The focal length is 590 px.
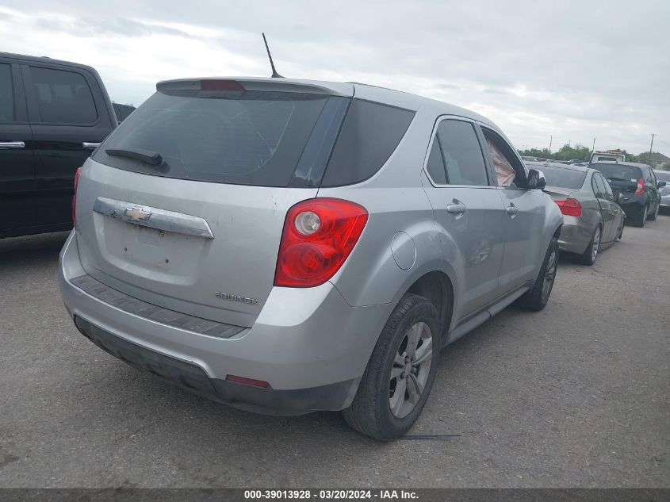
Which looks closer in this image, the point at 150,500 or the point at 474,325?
the point at 150,500

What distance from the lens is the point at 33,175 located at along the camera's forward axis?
17.2 ft

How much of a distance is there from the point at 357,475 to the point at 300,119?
5.30 ft

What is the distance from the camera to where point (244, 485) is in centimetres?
252

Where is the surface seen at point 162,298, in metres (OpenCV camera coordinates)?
(-0.77, 0.21, 2.60)

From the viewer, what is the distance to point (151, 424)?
2.96 meters

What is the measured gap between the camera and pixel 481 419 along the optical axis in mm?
3287

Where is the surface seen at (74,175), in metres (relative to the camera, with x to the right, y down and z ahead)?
(-2.48, -0.72, 5.57)

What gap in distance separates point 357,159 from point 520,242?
2.19m

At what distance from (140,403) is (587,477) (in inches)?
90.2

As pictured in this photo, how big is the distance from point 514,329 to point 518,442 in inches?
81.6

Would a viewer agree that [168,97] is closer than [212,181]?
No

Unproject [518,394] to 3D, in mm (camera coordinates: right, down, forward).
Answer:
(1148, 900, 3672)

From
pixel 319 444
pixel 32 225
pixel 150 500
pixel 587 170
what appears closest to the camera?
pixel 150 500

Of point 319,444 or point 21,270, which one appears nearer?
point 319,444

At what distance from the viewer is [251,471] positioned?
8.62 feet

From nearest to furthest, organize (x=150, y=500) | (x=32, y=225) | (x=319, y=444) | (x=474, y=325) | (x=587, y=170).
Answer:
1. (x=150, y=500)
2. (x=319, y=444)
3. (x=474, y=325)
4. (x=32, y=225)
5. (x=587, y=170)

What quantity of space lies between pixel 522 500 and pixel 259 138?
1960mm

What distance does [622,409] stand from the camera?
11.6 ft

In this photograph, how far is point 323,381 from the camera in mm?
2424

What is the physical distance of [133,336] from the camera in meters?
2.58

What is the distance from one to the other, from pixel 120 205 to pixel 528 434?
240 cm

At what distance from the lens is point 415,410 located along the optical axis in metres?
3.06
